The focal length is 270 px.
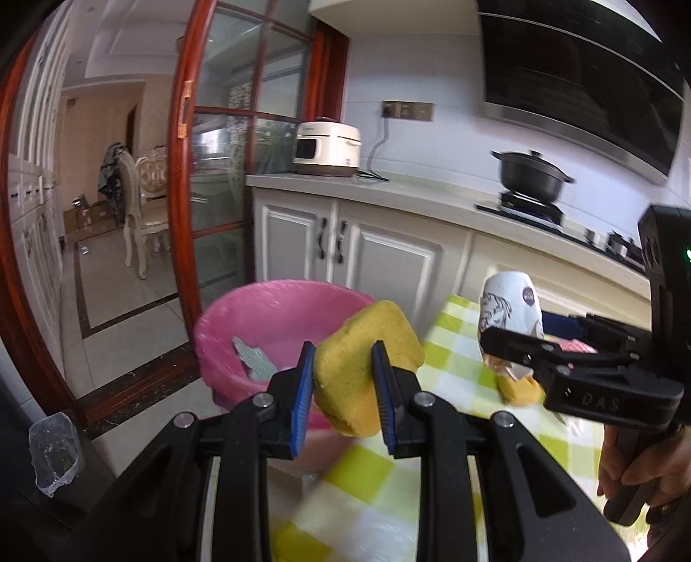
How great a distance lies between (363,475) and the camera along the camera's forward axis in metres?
0.214

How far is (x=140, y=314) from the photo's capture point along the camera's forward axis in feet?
4.317

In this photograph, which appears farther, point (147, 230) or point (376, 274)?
point (147, 230)

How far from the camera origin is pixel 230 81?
2.492 ft

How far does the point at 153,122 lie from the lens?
9.271ft

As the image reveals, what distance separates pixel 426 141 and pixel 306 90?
2.129 ft

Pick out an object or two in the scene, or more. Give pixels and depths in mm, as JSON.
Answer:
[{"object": "pink bin", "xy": [277, 311], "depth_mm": 423}, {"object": "yellow sponge", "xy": [367, 363], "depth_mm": 116}]

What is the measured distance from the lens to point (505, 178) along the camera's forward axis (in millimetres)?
657

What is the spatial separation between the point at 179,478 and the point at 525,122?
1209 millimetres

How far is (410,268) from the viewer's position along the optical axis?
2.214ft

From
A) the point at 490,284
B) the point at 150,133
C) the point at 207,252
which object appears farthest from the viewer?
the point at 150,133

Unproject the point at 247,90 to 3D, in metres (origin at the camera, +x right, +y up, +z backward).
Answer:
(-0.408, 0.812, -0.846)

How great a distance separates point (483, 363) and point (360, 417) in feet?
1.158

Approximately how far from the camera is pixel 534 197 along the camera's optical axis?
600mm

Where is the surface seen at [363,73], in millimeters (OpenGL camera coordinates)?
(97, 1079, -1047)

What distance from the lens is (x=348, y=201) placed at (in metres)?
0.708

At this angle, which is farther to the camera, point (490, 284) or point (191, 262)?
point (191, 262)

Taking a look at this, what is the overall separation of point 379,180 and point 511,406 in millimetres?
1003
